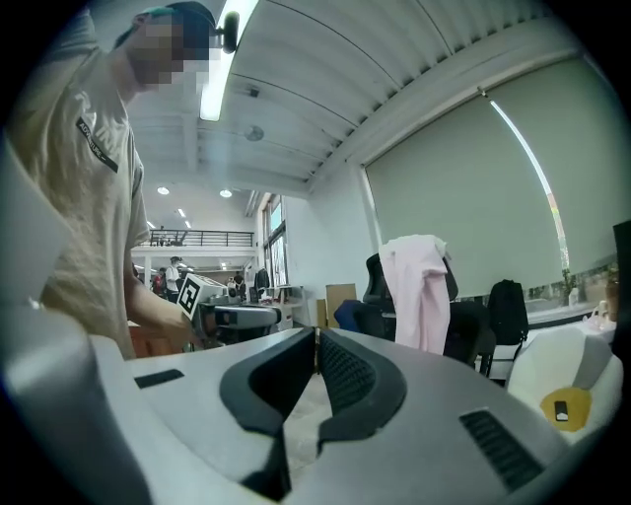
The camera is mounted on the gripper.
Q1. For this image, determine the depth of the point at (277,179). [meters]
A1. 2.30 meters.

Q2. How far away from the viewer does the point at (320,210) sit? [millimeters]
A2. 2369 millimeters.

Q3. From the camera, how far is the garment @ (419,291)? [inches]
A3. 12 inches.

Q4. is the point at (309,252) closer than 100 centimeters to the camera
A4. Nope.

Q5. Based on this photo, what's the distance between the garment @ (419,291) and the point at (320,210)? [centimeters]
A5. 222 centimeters.

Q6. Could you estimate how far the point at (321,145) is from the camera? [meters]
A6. 1.80 meters.

